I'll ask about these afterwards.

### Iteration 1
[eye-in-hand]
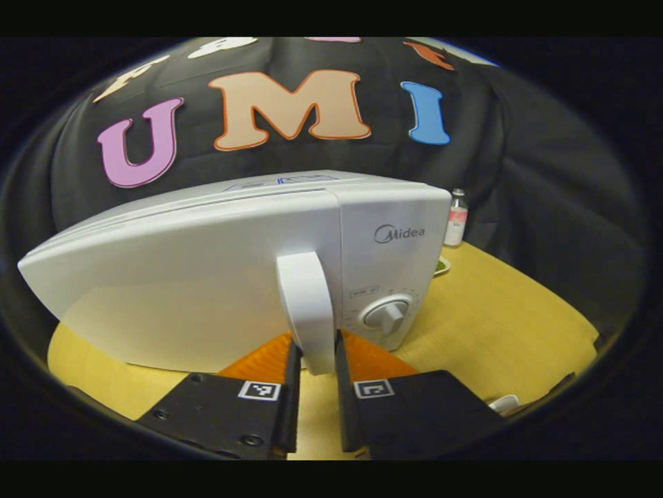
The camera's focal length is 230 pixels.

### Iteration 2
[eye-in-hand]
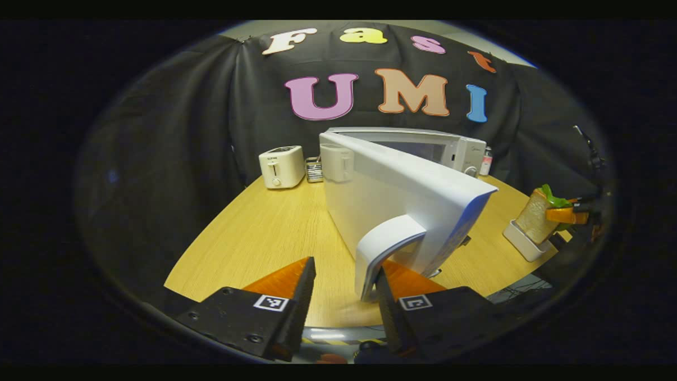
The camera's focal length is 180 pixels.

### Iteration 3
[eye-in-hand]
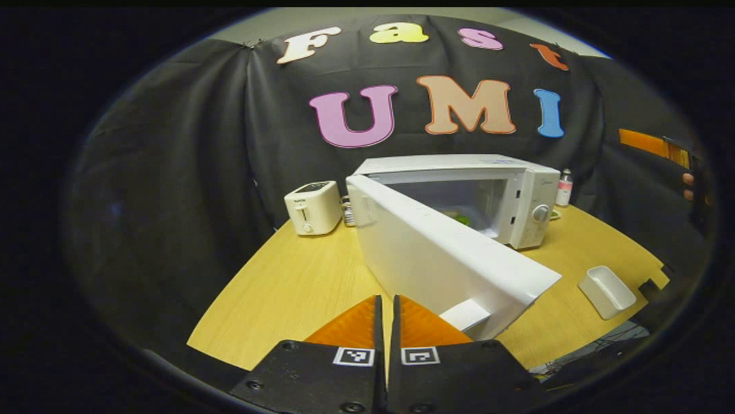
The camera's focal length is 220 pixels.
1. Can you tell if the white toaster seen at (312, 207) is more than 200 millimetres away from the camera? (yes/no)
yes
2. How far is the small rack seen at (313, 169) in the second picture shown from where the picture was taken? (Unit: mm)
693
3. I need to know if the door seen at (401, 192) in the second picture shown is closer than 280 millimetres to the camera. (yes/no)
yes
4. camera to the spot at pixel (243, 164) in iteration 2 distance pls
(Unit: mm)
782
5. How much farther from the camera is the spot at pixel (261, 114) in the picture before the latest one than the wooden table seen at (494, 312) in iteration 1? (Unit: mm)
393
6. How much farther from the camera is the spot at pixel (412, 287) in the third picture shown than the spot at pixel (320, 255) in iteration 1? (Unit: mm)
116
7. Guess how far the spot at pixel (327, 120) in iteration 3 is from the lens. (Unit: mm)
694
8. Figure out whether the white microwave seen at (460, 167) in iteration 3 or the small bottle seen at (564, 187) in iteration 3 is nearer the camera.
white microwave
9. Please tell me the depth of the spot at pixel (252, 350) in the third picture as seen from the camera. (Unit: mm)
238
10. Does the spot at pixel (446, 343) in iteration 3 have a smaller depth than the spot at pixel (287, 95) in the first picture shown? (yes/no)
yes
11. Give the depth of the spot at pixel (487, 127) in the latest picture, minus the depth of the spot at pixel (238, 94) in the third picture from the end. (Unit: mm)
299
